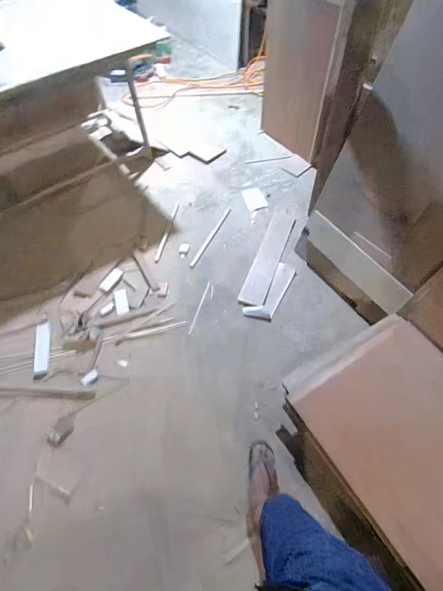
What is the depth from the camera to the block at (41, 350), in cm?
168.1
